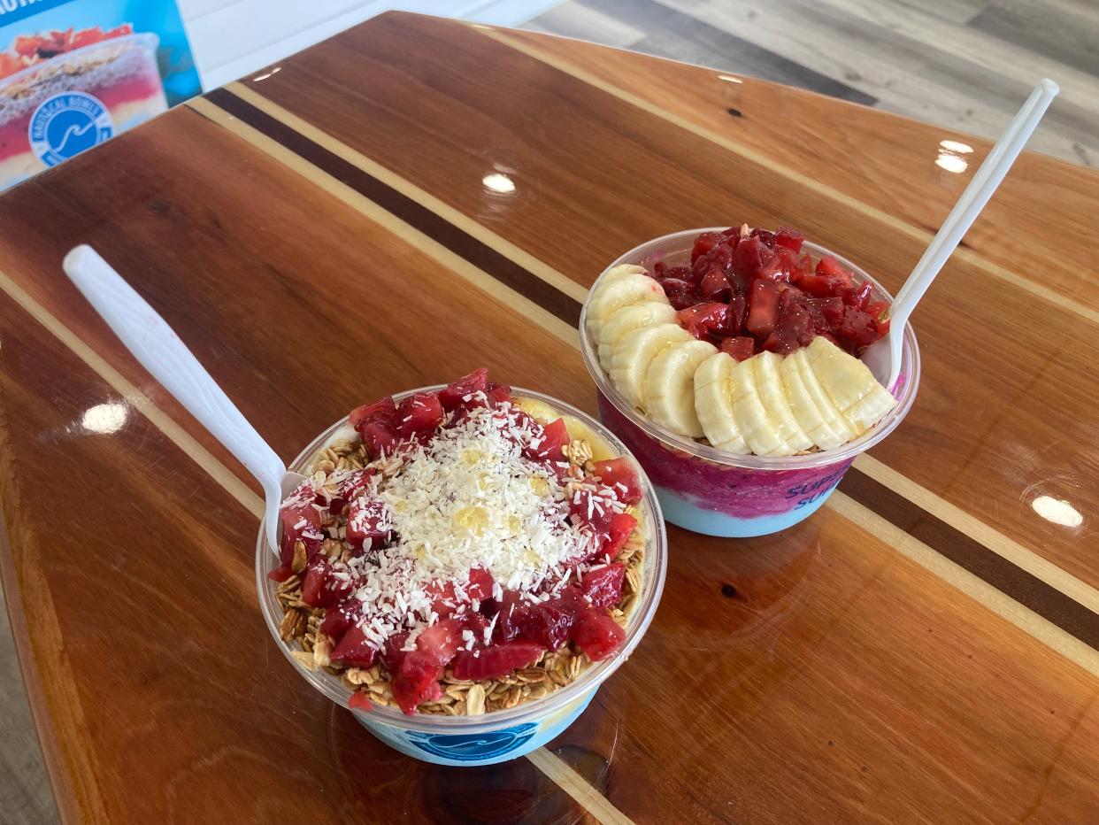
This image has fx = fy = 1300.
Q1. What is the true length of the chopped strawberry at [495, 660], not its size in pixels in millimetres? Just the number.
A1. 31

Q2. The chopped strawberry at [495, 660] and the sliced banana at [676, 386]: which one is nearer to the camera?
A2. chopped strawberry

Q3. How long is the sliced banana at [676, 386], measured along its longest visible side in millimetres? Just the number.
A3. 35

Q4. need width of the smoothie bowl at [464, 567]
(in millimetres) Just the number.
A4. 144

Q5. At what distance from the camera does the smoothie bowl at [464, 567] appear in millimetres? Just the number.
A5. 449

